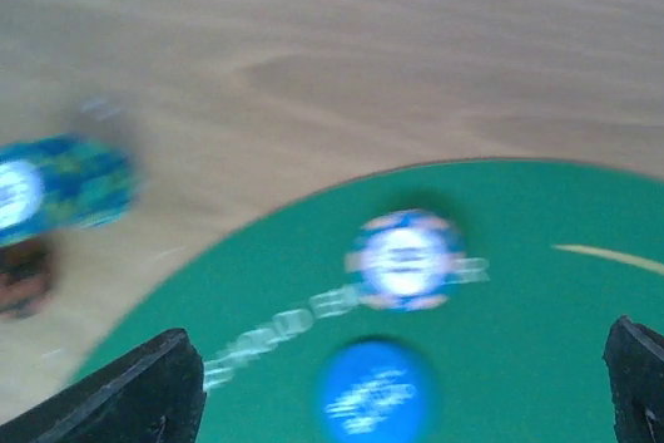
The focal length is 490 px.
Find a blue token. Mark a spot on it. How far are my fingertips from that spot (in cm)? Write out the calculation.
Where the fingertips would meet: at (405, 354), depth ≈ 9.6 cm
Blue token: at (377, 384), depth ≈ 20.6 cm
Forward = object depth - fingertip depth = 20.6 - 9.6 = 11.0 cm
Right of the fingertips ≈ -1.1 cm
Down from the fingertips ≈ 5.1 cm
Distance = √(forward² + right² + down²) = √(11.0² + (-1.1)² + 5.1²) = 12.2 cm
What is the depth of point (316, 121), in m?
0.230
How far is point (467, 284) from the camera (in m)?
0.211
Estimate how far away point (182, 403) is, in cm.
9.1
